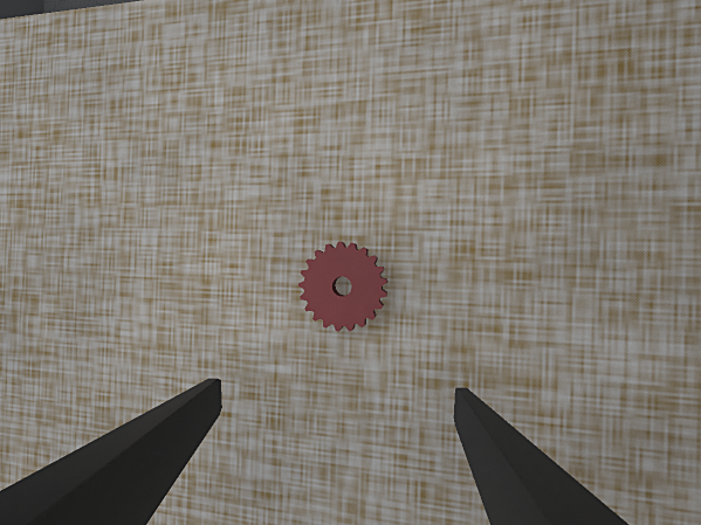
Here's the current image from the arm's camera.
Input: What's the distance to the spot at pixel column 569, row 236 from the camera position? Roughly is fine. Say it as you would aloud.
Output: fifteen centimetres
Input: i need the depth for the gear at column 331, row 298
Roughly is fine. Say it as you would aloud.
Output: sixteen centimetres
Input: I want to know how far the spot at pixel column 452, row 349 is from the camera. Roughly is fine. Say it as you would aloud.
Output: sixteen centimetres
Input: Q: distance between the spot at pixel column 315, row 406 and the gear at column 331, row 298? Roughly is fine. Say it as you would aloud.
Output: six centimetres
